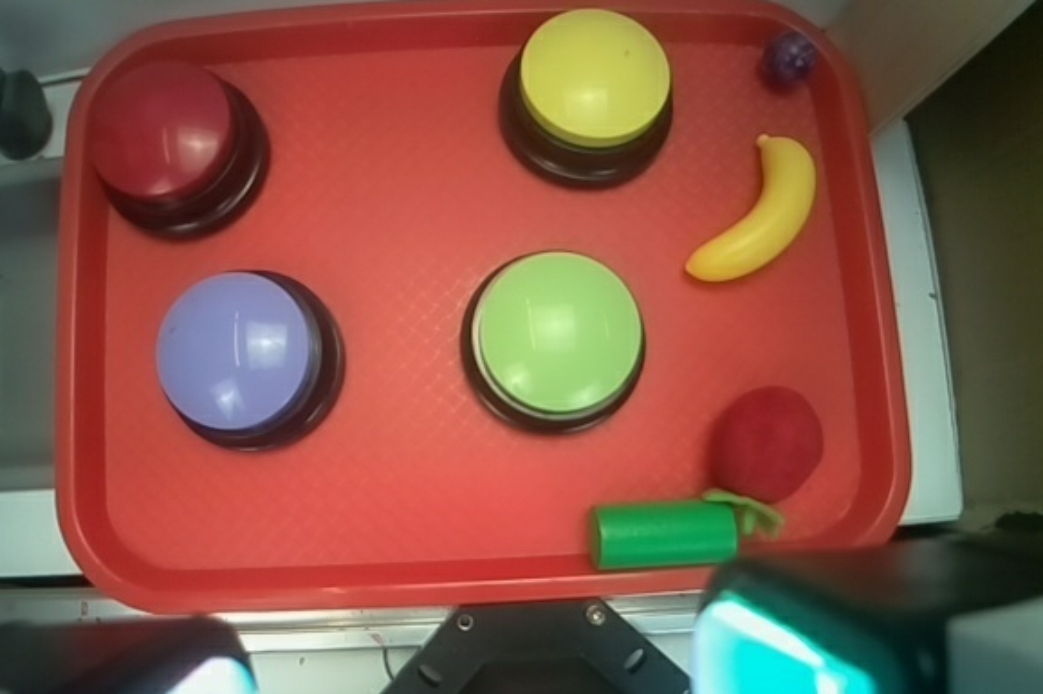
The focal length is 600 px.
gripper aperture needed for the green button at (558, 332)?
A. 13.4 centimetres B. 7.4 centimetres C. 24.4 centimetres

B

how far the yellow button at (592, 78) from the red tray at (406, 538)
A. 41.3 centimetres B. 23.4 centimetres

B

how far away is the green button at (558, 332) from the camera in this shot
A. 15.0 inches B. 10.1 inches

B

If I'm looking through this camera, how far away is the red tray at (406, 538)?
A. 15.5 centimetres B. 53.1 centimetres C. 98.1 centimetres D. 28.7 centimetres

D

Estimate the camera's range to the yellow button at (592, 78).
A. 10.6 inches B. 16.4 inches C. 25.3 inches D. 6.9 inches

A

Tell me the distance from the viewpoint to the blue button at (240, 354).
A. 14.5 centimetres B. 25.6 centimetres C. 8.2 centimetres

B

